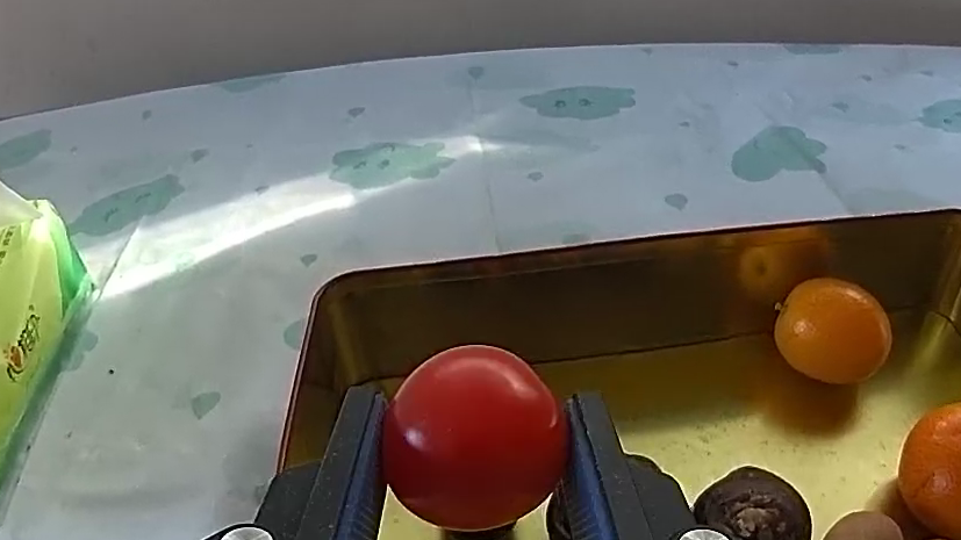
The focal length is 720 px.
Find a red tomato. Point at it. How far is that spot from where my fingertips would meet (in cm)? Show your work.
Where the fingertips would meet: pixel (471, 409), depth ≈ 13.1 cm
Red tomato: pixel (471, 430), depth ≈ 10.5 cm
Ahead = object depth − fingertip depth = 10.5 − 13.1 = -2.6 cm
Right of the fingertips ≈ 0.0 cm
Down from the fingertips ≈ -0.4 cm
Distance = √(ahead² + right² + down²) = √((-2.6)² + 0.0² + (-0.4)²) = 2.6 cm
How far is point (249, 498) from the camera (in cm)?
20.4
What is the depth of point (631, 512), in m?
0.086
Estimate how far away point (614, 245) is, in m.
0.220
